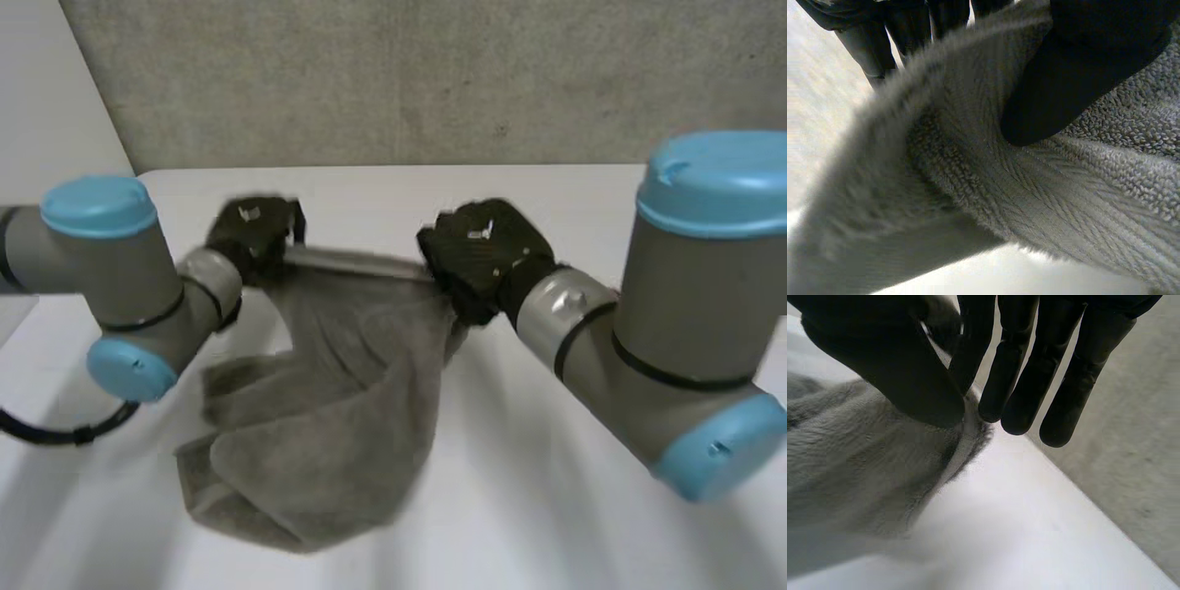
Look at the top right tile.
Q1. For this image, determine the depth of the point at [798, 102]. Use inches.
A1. 17.9 in

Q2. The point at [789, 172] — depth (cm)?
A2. 46.4 cm

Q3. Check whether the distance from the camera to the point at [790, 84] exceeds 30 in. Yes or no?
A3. No

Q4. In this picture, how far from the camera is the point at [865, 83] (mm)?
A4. 499 mm

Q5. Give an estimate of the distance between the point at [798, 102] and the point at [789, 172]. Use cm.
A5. 13.6 cm

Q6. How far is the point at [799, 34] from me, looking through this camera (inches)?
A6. 17.3 in

